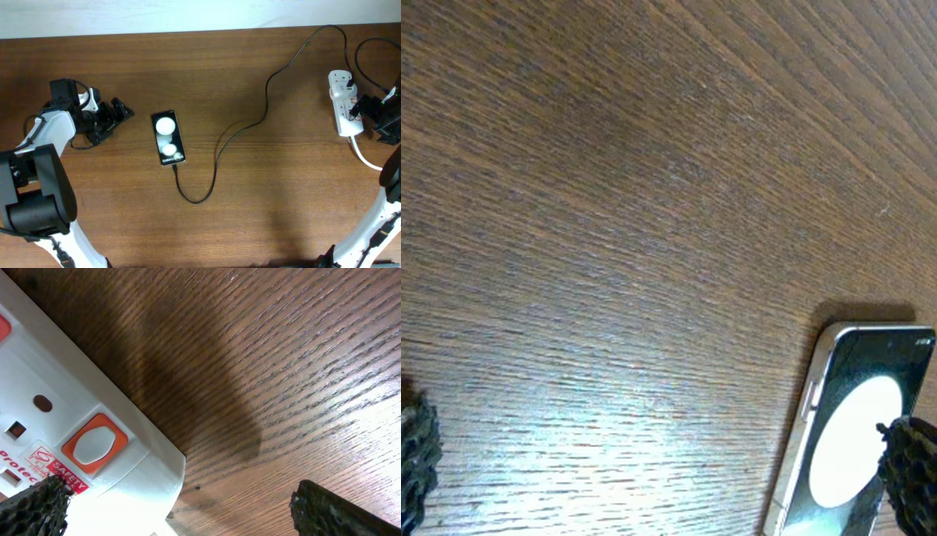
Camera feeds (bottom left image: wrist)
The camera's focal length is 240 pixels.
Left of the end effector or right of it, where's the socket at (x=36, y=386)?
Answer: left
